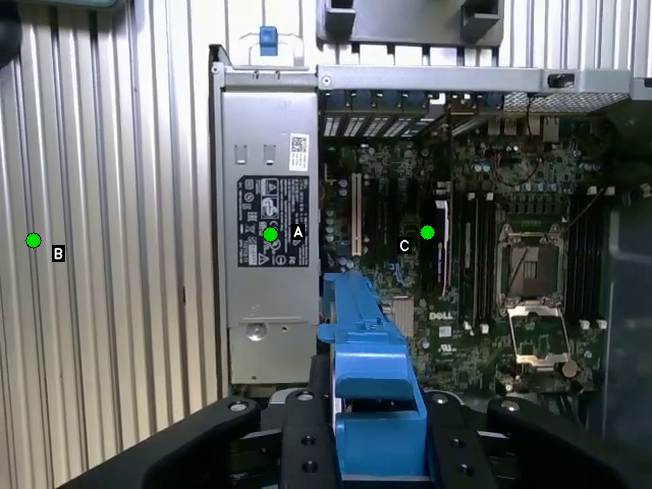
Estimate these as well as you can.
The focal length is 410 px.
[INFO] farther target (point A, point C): Point C.
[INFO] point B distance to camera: 453 millimetres.
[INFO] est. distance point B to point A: 336 millimetres.
